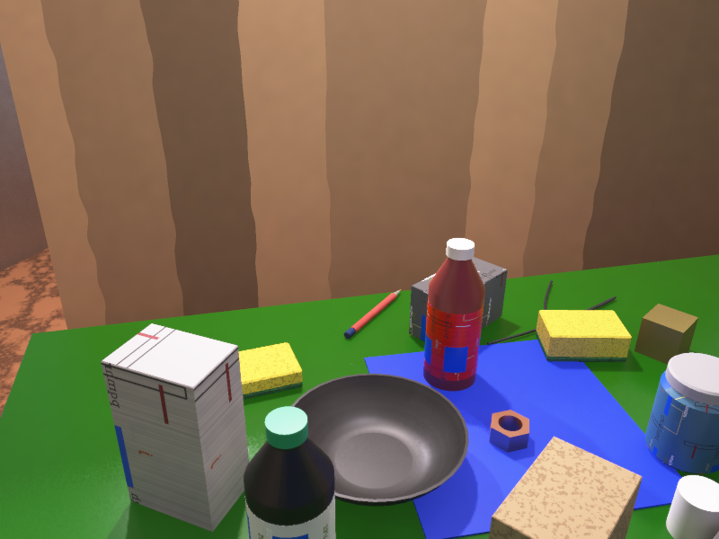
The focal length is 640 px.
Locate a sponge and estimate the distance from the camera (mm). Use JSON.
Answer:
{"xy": [269, 370], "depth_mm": 745}

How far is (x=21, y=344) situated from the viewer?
2.28 metres

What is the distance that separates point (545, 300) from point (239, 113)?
0.55 m

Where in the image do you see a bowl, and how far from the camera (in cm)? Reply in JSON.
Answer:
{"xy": [385, 437], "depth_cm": 67.3}

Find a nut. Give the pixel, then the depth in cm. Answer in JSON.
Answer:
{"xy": [515, 432], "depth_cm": 65.6}

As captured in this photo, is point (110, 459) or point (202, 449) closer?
point (202, 449)

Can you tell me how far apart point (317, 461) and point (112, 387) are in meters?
0.20

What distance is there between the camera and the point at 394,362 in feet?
2.62

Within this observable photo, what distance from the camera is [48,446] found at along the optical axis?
66.5cm

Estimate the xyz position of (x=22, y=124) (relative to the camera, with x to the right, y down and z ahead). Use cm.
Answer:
(-49.3, -21.3, 94.3)

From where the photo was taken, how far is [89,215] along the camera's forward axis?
1025 mm

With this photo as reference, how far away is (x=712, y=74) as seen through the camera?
1.19 m

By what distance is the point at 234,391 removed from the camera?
559mm

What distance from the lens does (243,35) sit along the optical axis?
96.2cm

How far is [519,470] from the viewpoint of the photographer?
637 millimetres

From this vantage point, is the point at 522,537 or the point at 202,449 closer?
the point at 522,537

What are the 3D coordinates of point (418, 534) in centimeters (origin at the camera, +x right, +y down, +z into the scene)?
(5.2, 23.5, 57.1)

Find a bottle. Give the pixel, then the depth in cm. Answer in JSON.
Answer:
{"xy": [289, 482], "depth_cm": 44.9}

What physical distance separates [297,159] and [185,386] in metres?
0.63

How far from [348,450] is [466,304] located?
7.83 inches

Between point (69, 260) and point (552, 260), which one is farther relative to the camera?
point (552, 260)
